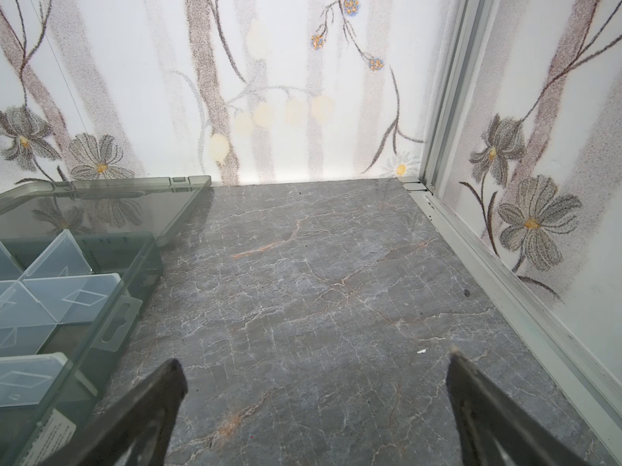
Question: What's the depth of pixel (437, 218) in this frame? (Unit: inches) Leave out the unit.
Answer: 15.6

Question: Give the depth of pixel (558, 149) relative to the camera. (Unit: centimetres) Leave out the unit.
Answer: 27.6

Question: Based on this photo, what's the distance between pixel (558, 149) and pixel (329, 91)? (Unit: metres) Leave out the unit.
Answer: 0.292

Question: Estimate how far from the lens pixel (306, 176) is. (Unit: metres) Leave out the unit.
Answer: 0.485

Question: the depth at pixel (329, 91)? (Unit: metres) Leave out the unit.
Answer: 0.406

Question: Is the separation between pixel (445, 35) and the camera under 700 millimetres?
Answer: yes

